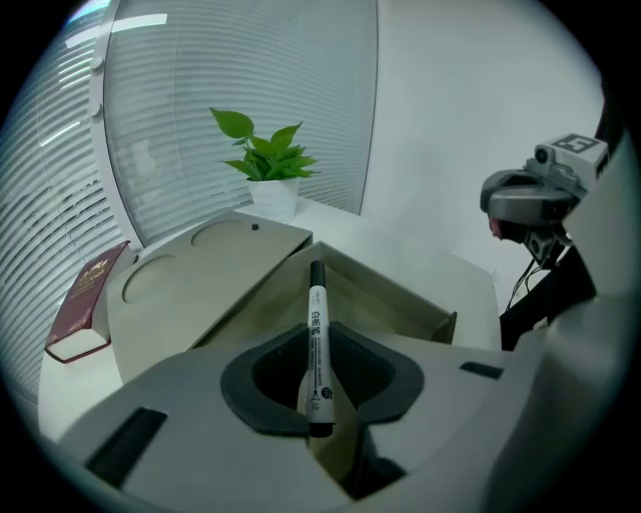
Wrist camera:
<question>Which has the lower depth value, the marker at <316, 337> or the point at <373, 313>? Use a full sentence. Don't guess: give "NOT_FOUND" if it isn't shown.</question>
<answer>For the marker at <316, 337> versus the point at <373, 313>, closer to the camera is the marker at <316, 337>.</answer>
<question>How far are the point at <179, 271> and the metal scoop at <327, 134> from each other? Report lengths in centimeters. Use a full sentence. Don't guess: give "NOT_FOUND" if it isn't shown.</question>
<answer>NOT_FOUND</answer>
